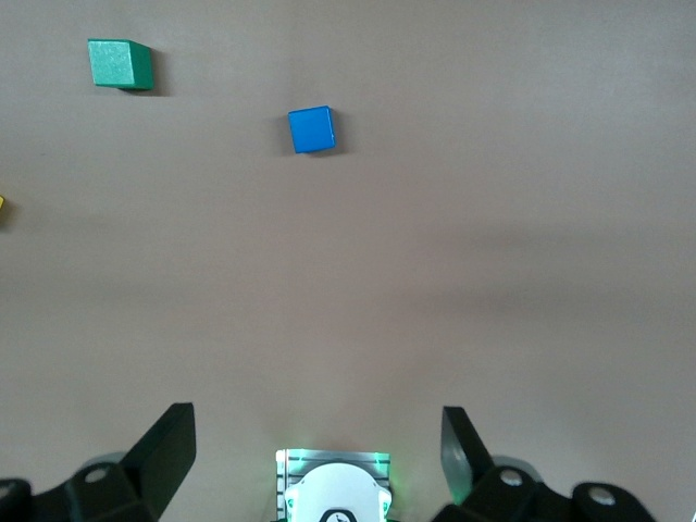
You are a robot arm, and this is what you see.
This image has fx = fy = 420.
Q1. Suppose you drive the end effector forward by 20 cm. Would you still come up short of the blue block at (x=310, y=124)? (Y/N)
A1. Y

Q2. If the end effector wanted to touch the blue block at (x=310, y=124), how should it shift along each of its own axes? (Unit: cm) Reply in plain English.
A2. The TCP reaches the blue block at (x=310, y=124) after a tool-frame translation of 3.4 cm left, 18.5 cm up and 36.8 cm forward.

